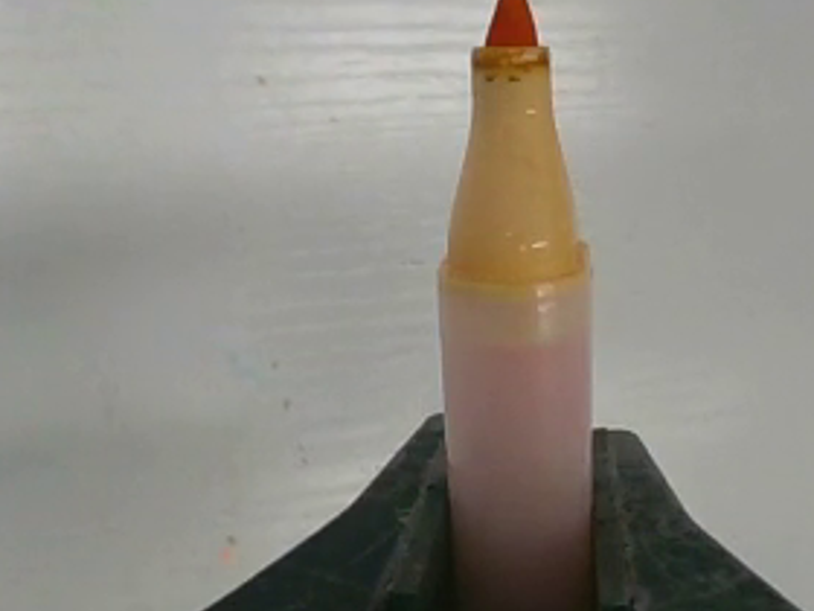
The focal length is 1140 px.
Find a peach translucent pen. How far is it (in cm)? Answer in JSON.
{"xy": [518, 274], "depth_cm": 10.0}
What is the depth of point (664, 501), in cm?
11.1
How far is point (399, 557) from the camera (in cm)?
9.6
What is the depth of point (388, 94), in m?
0.228
